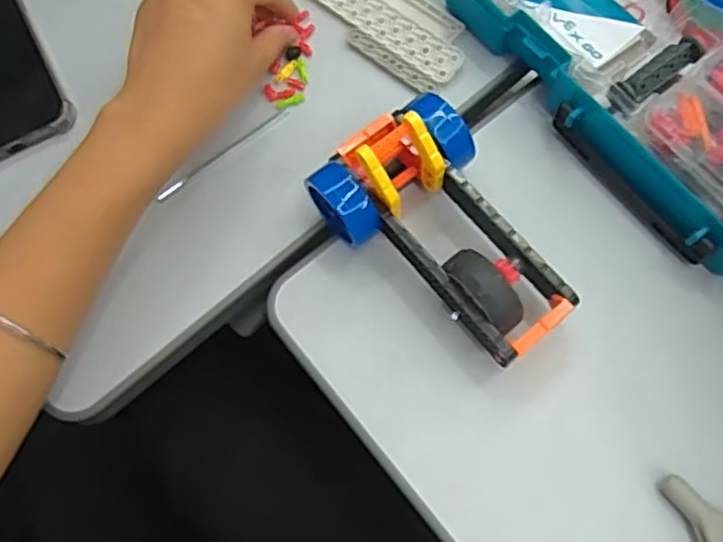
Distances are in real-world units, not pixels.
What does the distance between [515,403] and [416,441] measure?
0.189 ft

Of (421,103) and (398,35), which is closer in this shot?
(421,103)

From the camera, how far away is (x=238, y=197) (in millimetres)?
416

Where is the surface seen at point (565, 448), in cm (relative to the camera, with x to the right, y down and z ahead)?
(10.8, 9.4, 35.4)

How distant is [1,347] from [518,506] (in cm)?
26.8

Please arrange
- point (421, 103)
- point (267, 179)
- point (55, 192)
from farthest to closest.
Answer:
point (267, 179) > point (421, 103) > point (55, 192)

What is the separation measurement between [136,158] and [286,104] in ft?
0.384

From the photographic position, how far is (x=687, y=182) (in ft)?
1.189

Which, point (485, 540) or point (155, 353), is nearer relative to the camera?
point (485, 540)

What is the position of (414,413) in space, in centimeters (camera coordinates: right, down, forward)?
(2.9, 7.7, 36.7)

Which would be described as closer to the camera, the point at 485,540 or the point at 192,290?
the point at 485,540

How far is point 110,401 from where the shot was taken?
1.263ft

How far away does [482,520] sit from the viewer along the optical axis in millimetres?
351

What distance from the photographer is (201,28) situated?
34.7 centimetres

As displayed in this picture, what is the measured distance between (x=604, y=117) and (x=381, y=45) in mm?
152

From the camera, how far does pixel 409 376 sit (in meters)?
0.372

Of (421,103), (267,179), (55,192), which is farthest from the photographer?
(267,179)

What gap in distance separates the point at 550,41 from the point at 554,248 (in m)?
0.123

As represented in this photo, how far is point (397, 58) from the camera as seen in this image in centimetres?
43.0

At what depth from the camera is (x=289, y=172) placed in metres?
0.418

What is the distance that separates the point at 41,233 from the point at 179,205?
0.307 ft

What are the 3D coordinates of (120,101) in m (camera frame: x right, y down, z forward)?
(-0.126, -0.089, 0.352)

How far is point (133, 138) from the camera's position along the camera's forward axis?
0.348 metres
